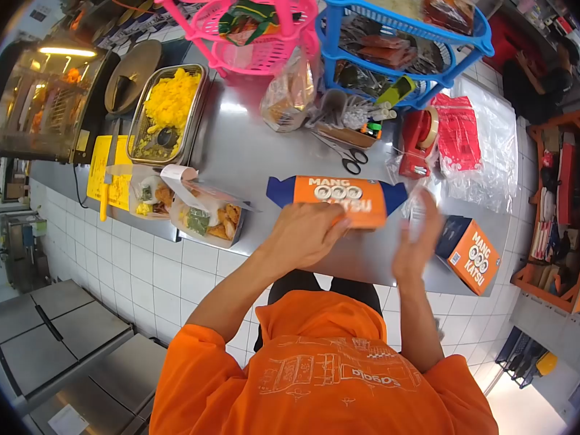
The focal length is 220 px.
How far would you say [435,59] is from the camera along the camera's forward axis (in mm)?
283

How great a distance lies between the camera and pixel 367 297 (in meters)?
0.714

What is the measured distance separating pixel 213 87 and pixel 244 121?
161mm

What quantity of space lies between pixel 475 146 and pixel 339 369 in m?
0.598

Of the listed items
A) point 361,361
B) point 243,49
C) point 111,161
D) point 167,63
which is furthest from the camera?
point 111,161

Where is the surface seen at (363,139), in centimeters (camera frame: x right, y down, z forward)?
(16.4, -17.5, 45.9)

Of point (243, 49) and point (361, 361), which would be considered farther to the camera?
point (243, 49)

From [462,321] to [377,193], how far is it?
5.915ft

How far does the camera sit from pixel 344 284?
0.799 metres

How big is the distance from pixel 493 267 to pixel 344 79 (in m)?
0.584

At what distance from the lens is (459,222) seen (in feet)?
1.374

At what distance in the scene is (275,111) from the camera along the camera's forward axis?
17.17 inches

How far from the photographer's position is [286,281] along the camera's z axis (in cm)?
82.7

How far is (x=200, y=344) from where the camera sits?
0.909 ft

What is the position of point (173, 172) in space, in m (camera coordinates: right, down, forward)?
(-0.219, -0.083, 0.369)

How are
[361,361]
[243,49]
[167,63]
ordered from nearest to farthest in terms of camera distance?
[361,361] < [243,49] < [167,63]

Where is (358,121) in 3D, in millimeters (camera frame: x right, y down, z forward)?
(134, -192, 399)

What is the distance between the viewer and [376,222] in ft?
1.269

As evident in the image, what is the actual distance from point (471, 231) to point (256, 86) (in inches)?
26.44

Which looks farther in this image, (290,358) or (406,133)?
(406,133)

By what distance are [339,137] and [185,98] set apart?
0.410 metres

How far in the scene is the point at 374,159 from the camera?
49.8cm

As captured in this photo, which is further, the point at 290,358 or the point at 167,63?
the point at 167,63
